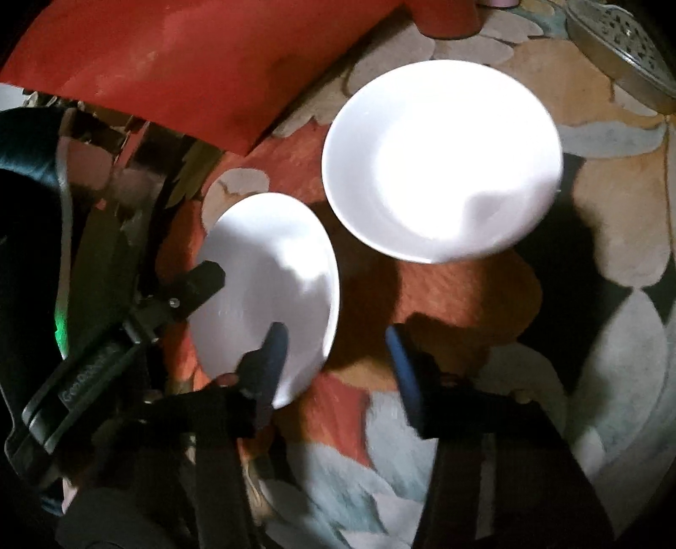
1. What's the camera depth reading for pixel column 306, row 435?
6.0in
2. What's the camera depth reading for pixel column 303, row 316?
5.9in
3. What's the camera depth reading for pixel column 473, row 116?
4.0in
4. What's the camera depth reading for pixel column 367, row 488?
4.8in
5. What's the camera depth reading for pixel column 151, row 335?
3.1in
